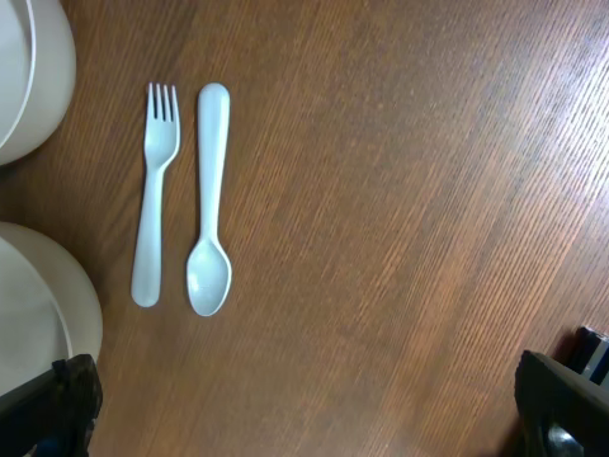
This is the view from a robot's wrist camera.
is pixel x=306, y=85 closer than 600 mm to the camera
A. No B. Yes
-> B.
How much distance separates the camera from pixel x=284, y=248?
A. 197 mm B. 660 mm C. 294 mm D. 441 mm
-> C.
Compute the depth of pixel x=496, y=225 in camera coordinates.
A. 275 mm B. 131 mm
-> A.
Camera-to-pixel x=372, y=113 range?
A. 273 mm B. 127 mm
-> A.
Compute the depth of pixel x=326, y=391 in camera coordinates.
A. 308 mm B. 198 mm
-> A.
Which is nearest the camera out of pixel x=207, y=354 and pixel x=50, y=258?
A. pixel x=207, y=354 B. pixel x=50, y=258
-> B.
